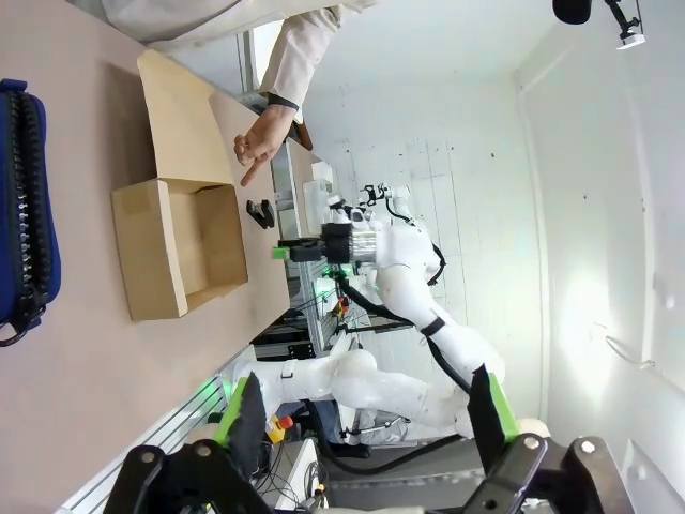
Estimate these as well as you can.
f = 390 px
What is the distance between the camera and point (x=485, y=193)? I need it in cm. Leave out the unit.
327.2
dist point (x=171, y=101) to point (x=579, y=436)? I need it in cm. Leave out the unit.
346.9
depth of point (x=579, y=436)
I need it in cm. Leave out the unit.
257.3
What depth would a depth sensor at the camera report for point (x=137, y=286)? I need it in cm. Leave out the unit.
47.2
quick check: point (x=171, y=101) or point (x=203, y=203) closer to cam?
point (x=171, y=101)
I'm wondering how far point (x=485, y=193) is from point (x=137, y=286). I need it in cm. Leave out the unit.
326.7
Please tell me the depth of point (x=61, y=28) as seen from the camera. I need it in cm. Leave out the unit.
33.5
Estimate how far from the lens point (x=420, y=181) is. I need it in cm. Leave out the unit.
331.8
